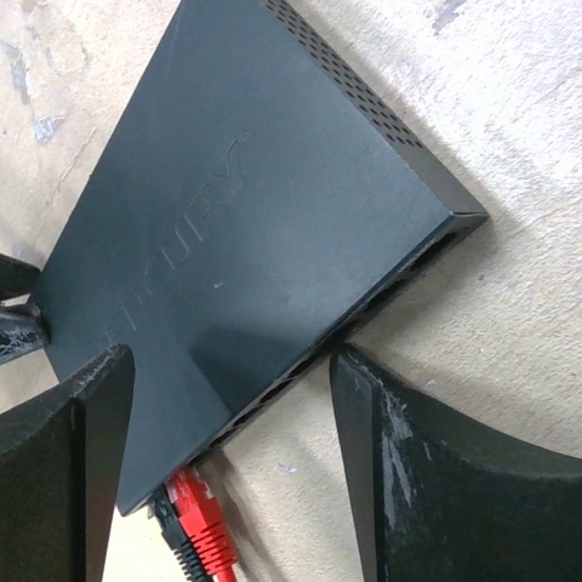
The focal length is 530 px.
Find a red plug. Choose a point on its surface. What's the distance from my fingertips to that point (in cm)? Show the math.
Where the fingertips would meet: pixel (230, 391), depth ≈ 14.8 cm
Red plug: pixel (200, 515), depth ≈ 17.6 cm
Forward = object depth - fingertip depth = 17.6 - 14.8 = 2.8 cm
Right of the fingertips ≈ -1.1 cm
Down from the fingertips ≈ 4.7 cm
Total distance = sqrt(forward^2 + right^2 + down^2) = sqrt(2.8^2 + (-1.1)^2 + 4.7^2) = 5.6 cm
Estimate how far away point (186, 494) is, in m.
0.181
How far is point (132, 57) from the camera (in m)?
0.201
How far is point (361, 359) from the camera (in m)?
0.127
